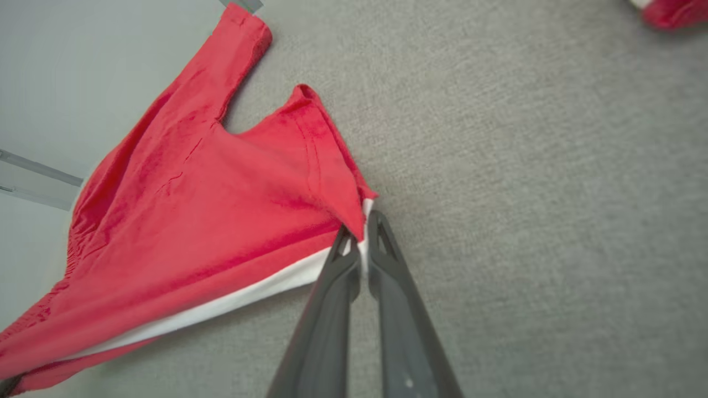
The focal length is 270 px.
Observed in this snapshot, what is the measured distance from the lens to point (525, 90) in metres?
0.120

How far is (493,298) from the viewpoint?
0.345 feet

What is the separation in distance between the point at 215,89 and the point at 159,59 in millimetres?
634

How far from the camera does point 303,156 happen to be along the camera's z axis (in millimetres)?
162

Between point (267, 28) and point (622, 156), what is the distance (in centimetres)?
26.5

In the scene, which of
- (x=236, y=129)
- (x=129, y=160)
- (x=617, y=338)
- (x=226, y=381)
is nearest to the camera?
(x=617, y=338)

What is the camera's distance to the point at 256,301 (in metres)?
0.158

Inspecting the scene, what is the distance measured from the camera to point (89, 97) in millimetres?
754

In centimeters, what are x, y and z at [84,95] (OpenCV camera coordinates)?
(-77.2, -29.6, 74.9)

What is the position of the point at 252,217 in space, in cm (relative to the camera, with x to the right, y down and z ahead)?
(-6.2, 1.2, 16.7)

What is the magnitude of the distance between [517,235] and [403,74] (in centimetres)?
10.6

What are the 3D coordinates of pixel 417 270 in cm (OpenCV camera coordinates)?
(2.9, 3.2, 12.1)

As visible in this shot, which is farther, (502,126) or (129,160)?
(129,160)

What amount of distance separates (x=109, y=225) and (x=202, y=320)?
16.8 centimetres

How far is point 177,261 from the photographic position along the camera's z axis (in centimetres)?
18.3

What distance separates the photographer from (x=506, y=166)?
115 mm

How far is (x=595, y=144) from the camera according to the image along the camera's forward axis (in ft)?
0.335

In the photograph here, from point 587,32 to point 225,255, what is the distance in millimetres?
214

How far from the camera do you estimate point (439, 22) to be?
15.8cm

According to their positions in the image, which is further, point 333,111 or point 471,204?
point 333,111

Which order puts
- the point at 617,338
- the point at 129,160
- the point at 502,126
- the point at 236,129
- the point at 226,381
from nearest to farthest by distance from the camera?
the point at 617,338 < the point at 502,126 < the point at 226,381 < the point at 236,129 < the point at 129,160

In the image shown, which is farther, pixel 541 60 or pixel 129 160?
pixel 129 160

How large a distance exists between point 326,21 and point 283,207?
0.531 ft
